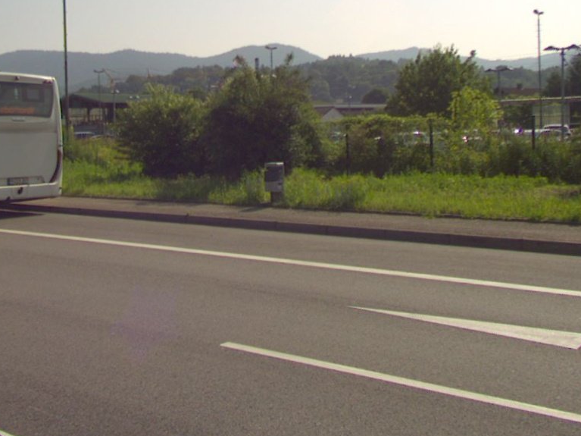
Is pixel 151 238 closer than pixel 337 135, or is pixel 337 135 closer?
pixel 151 238

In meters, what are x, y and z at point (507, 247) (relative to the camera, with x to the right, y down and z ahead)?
(2.93, 0.36, 11.11)

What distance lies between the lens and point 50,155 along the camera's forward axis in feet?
51.7

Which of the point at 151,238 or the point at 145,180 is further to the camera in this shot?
the point at 145,180

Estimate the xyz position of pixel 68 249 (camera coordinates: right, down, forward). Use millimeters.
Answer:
(-3234, 471, 10797)

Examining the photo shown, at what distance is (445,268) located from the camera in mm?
9495

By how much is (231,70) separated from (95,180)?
20.8 feet

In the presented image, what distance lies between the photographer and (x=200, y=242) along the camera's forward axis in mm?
11752

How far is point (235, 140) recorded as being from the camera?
1852 centimetres

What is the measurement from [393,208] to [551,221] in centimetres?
263

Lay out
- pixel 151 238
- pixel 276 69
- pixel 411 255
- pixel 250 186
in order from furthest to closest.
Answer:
pixel 276 69 > pixel 250 186 > pixel 151 238 > pixel 411 255

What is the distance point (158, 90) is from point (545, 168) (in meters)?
10.1

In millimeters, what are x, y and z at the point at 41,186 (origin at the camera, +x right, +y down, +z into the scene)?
(-5312, -613, 15614)

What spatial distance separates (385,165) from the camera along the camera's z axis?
1954 centimetres

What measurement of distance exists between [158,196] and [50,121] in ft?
9.45

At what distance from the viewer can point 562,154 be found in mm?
15025

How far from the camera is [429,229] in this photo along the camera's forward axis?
39.8ft

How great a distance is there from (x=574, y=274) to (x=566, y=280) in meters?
0.51

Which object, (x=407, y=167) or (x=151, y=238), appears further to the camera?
(x=407, y=167)

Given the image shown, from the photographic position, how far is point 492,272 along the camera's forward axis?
9.28 meters

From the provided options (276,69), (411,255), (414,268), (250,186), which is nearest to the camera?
(414,268)

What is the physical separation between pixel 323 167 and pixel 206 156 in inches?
138

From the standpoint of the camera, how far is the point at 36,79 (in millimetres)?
15336
